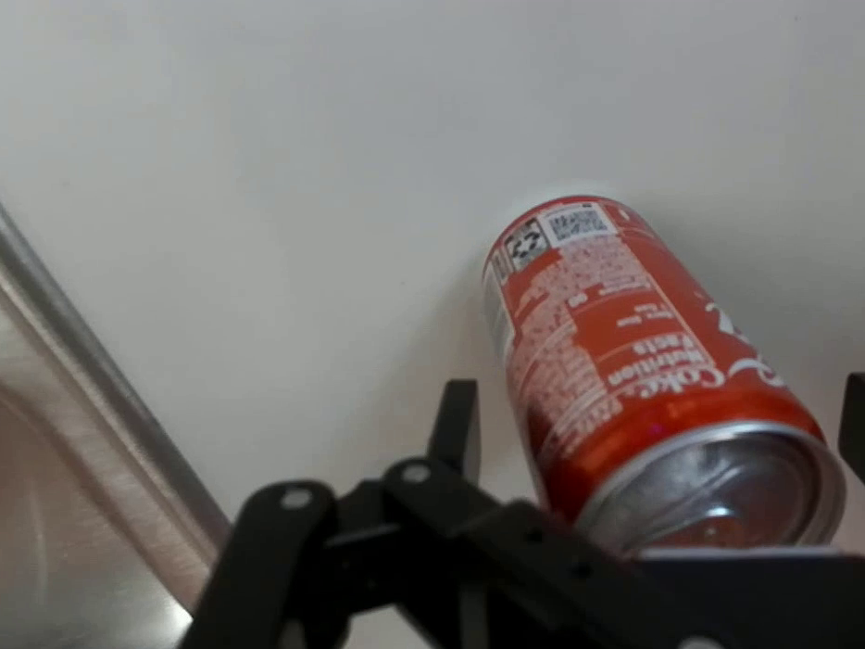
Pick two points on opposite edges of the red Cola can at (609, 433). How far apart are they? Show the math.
Physical size ≈ 5.3 cm
Edge pixels: (541, 493), (734, 327)
Size in pixels = √((734 − 541)² + (493 − 327)²) = 255 px
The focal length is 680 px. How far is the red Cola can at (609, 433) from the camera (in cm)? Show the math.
Distance from the camera = focal length × physical size ÷ size in pixels = 680 × 5.3 ÷ 255 = 14.1 cm
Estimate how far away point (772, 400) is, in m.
0.121
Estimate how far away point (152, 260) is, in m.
0.185
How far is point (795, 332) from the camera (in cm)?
24.0
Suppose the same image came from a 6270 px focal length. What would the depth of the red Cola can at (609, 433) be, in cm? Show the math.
Distance from the camera = focal length × physical size ÷ size in pixels = 6270 × 5.3 ÷ 255 = 130.3 cm
